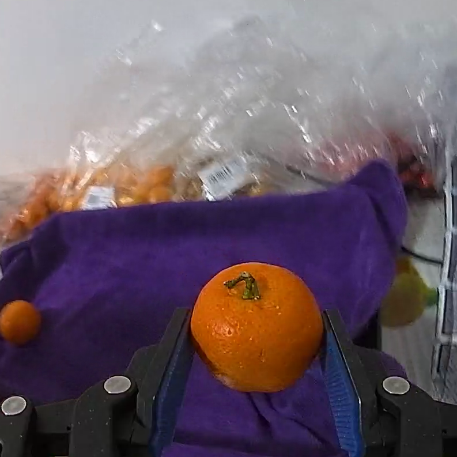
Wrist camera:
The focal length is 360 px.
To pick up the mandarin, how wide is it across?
0.040 m.
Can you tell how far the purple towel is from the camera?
0.325 m.
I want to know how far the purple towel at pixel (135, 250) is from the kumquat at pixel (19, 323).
0.130 m.
